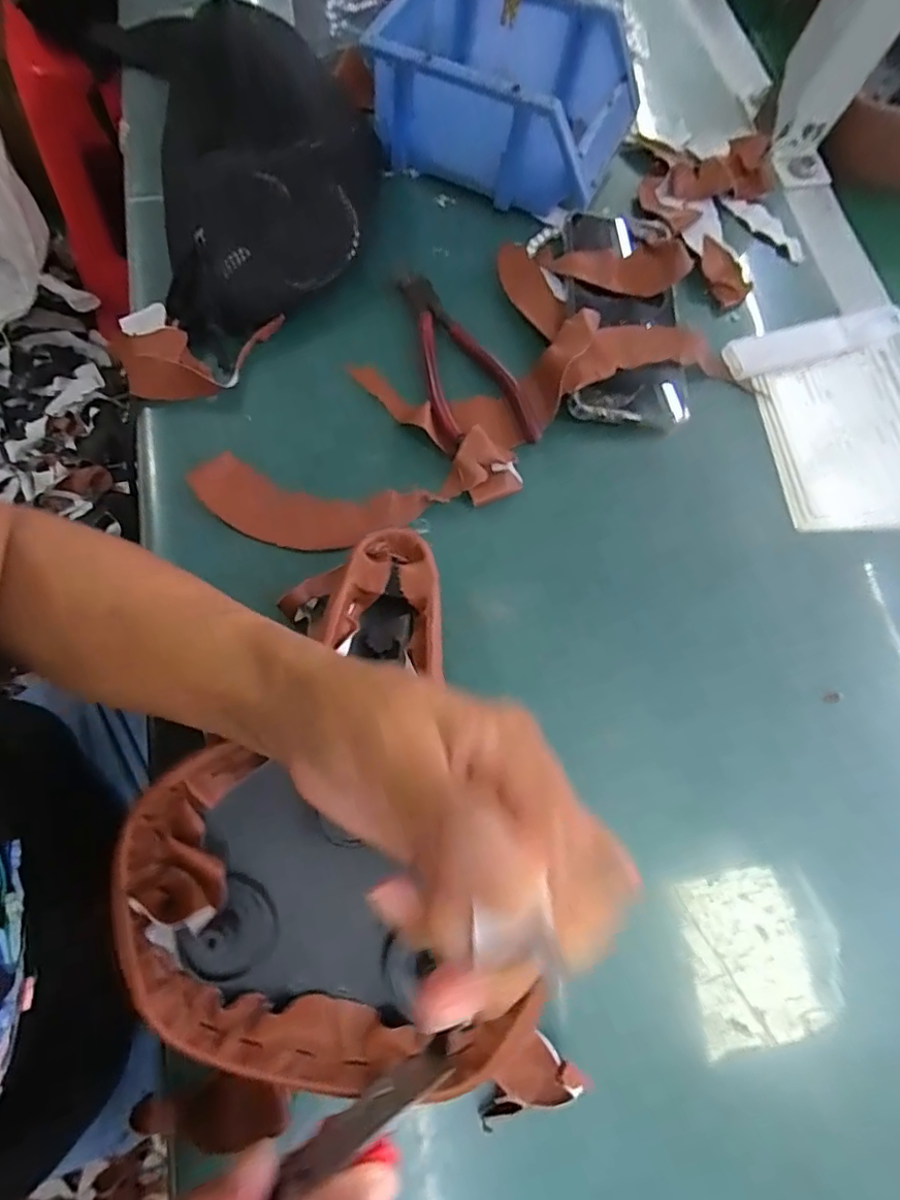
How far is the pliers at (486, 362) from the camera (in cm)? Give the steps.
Edge pixels: (399, 280), (535, 443)
Real span parallel to the image plane ≈ 13.8 cm
Span in the image = √((535 − 399)² + (443 − 280)²) = 212 px
Focal length ≈ 580 px
Distance = focal length × real span ÷ span in the image = 580 × 13.8 ÷ 212 = 37.8 cm
